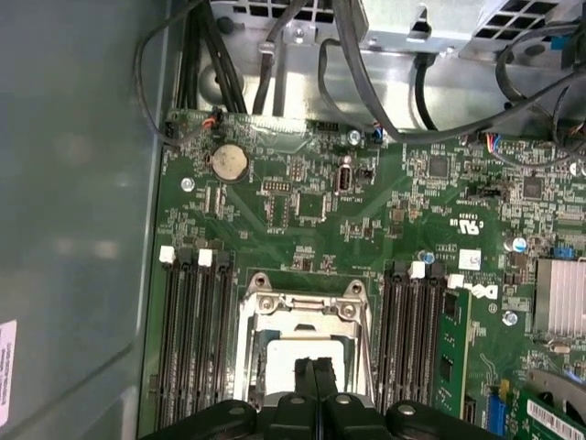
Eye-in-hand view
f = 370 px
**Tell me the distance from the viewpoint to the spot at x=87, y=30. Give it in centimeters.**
Somewhere near 13.3 centimeters.

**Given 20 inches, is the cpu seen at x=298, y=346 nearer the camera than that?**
Yes.

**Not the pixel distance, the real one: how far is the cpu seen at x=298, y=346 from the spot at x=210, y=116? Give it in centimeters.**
Looks like 13.3 centimeters.

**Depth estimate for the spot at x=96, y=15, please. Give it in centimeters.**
The spot at x=96, y=15 sits about 13.8 centimeters away.

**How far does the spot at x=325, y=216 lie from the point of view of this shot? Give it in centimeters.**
Around 21.2 centimeters.

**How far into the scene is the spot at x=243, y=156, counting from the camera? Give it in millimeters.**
The camera is 206 millimeters from the spot at x=243, y=156.

